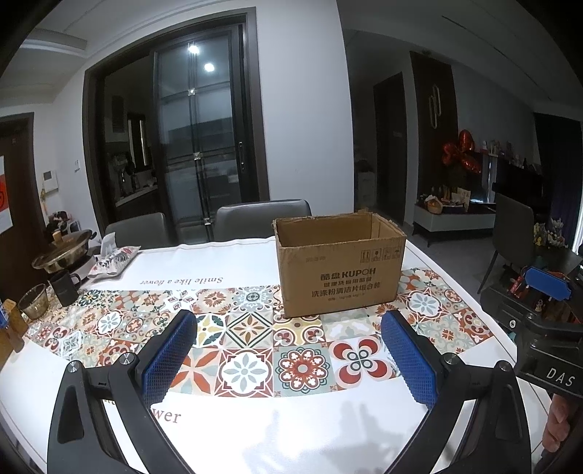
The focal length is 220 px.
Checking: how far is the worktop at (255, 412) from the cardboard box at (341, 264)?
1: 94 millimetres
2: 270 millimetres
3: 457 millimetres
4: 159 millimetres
2
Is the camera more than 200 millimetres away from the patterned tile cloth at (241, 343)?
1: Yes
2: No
1
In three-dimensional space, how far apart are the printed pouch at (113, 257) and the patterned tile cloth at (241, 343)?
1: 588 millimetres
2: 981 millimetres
1
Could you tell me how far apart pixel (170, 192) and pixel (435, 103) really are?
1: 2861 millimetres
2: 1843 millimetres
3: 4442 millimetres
1
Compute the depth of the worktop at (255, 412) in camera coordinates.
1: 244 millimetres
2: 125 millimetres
1
